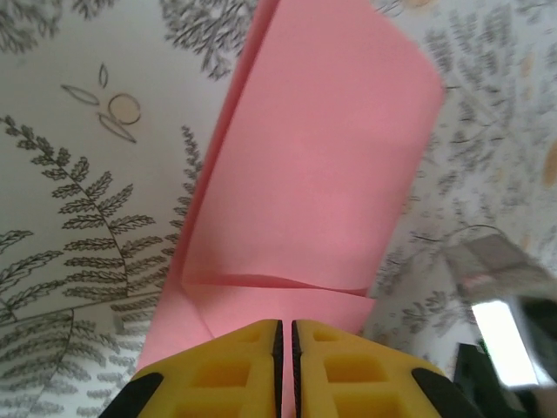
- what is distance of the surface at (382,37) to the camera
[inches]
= 5.1
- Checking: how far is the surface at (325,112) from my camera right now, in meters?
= 0.121
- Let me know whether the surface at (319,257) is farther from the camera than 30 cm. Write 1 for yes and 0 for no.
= 0
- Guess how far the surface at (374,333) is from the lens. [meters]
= 0.172
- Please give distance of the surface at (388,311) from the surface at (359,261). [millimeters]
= 44
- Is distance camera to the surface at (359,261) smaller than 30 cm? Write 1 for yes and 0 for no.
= 1
